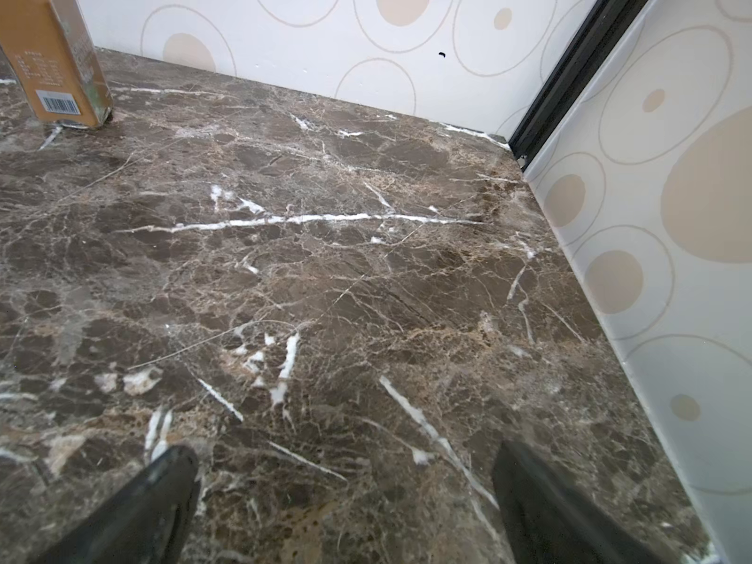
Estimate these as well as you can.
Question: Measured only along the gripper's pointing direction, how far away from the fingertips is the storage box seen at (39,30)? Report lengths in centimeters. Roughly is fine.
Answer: 17

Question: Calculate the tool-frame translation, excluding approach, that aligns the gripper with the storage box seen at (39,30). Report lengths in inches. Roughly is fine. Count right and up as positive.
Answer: (-8, 5)

